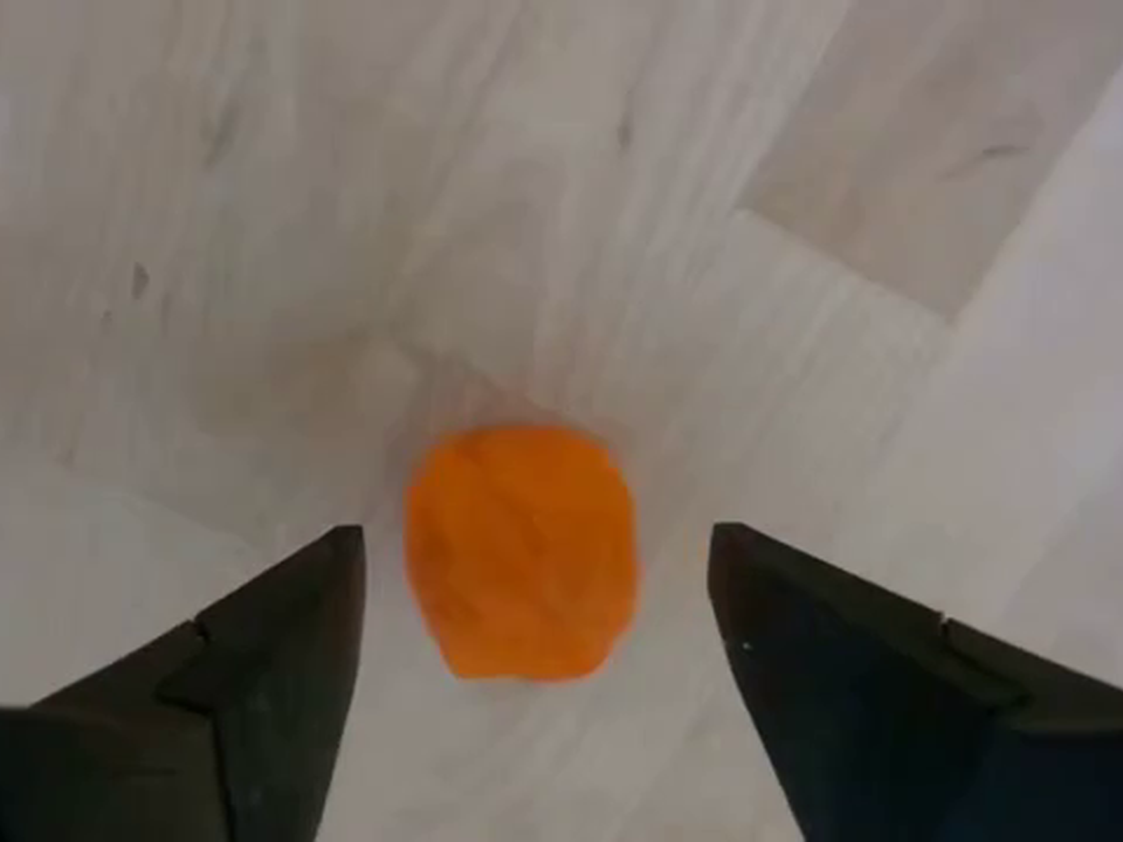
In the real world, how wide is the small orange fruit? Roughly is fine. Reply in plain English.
About 4 cm, judging by the image.

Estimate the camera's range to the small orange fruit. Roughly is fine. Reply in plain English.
It's 11 cm away.

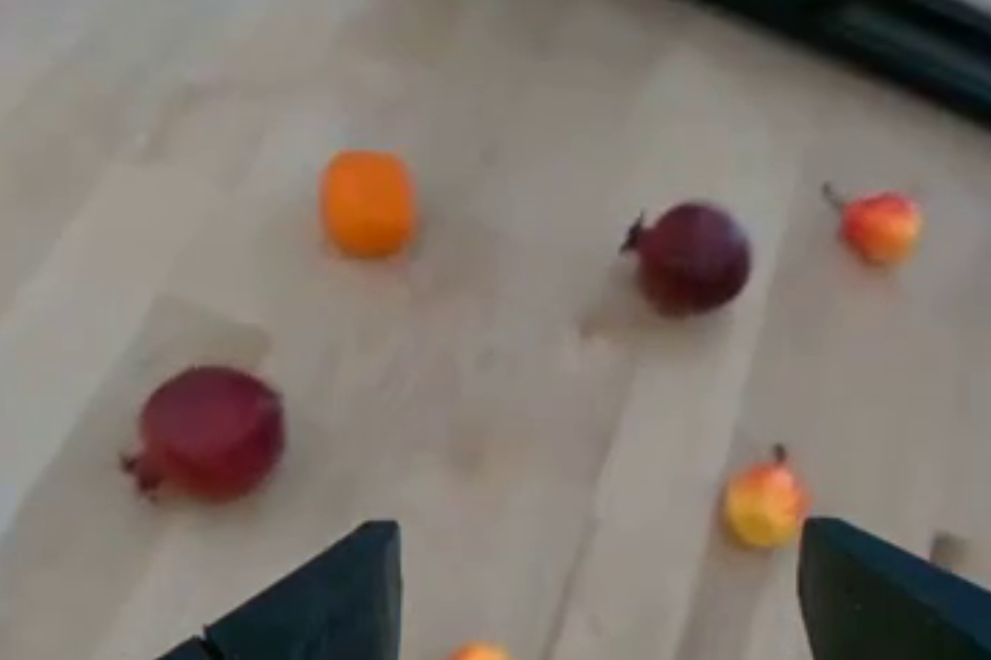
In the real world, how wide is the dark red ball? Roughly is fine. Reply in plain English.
About 5 cm, judging by the image.

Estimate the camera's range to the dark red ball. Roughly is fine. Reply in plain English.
It's 29 cm away.

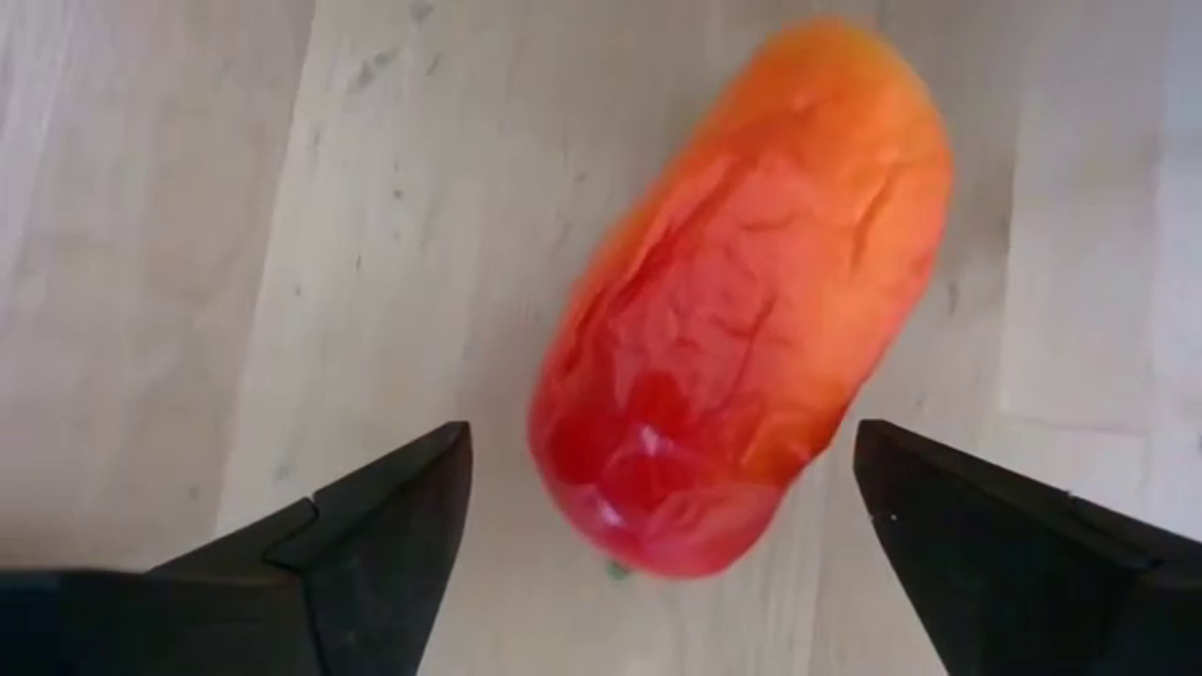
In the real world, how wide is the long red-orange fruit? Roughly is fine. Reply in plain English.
About 5 cm, judging by the image.

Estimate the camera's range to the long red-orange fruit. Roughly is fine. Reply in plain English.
It's 10 cm away.

